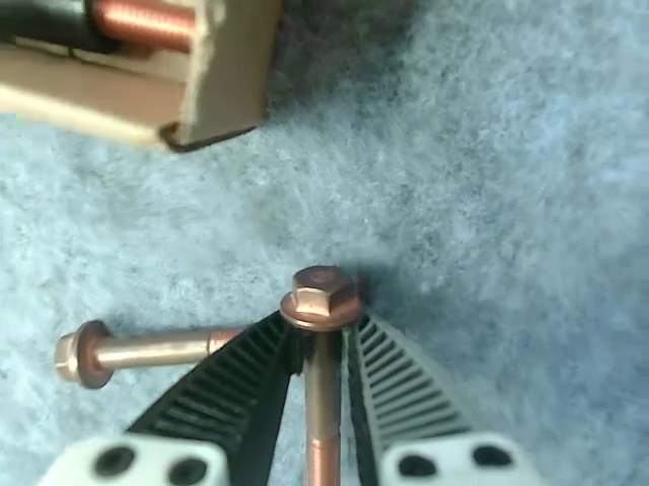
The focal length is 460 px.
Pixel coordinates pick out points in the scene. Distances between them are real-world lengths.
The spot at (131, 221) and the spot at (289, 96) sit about 0.06 m from each other.
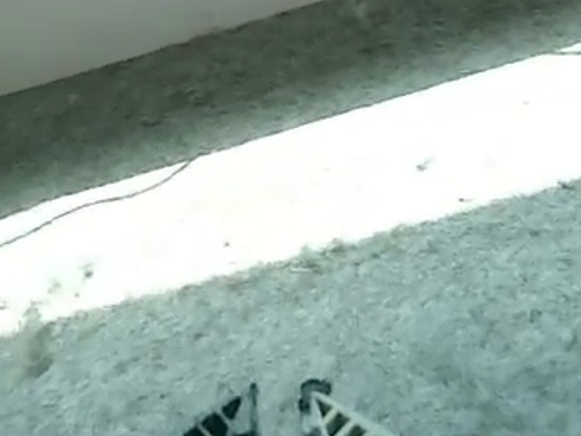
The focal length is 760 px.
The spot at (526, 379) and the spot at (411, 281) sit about 0.06 m from each other.
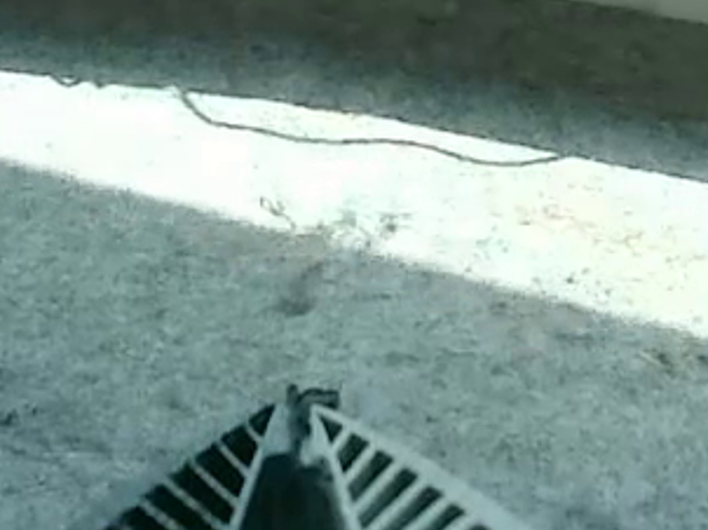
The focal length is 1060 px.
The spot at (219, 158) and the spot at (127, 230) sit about 0.05 m from each other.
